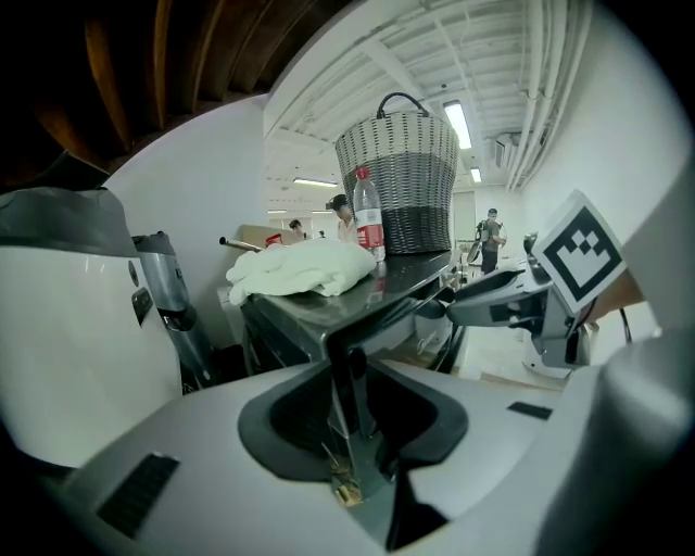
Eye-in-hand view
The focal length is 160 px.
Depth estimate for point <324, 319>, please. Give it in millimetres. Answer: 127 millimetres
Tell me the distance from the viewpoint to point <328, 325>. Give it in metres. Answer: 0.120 metres
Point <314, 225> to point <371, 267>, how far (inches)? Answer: 235.2 inches
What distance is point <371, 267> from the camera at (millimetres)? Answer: 248 millimetres
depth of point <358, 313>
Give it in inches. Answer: 5.1 inches
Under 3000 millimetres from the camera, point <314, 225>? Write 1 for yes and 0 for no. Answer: 0
